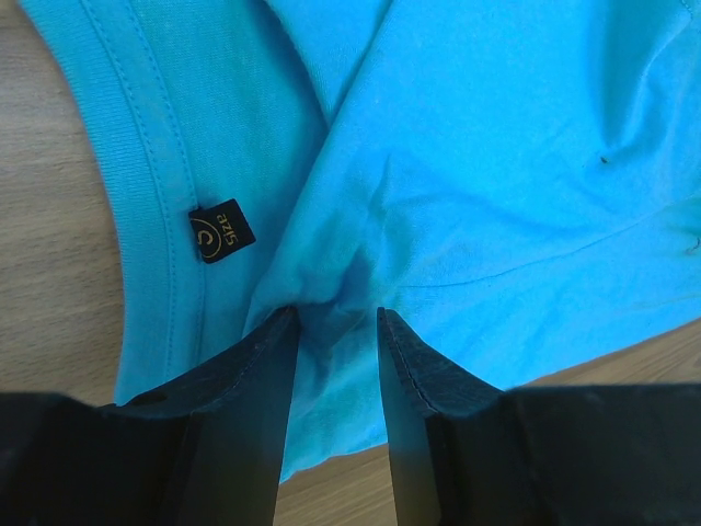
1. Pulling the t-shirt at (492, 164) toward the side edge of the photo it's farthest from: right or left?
left
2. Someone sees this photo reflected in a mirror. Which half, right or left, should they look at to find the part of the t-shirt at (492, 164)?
left
